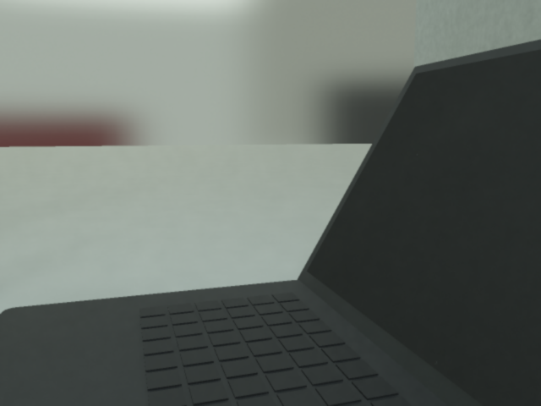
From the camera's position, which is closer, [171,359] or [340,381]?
[340,381]

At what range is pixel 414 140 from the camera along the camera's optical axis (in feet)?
1.150

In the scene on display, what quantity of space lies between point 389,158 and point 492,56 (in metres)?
0.097

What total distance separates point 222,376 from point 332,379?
2.14 inches

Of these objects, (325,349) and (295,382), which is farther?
(325,349)

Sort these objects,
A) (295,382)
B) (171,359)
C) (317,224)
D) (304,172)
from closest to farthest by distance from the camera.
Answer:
(295,382) < (171,359) < (317,224) < (304,172)

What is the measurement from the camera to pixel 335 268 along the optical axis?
14.15 inches

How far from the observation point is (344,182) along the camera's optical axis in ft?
4.092

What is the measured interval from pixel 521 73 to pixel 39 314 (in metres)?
0.339

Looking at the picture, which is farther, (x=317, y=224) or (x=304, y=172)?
(x=304, y=172)

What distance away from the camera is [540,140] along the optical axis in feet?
0.809

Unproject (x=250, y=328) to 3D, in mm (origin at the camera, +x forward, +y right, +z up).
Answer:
(304, -12, -78)

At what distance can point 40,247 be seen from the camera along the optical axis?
57.0 centimetres

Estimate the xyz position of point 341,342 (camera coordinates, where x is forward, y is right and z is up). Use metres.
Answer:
(0.280, 0.040, -0.080)

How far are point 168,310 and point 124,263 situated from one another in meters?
0.183

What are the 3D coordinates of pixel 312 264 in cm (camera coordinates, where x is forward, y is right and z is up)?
(39.3, 3.4, -4.9)

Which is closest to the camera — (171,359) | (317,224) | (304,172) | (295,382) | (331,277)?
(295,382)

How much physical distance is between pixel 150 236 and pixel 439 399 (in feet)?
1.528

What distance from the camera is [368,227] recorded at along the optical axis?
34.7cm

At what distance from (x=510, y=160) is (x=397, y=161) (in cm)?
10.4

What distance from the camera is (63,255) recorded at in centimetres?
53.1

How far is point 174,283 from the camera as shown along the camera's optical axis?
1.418ft

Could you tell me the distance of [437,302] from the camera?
0.832 ft
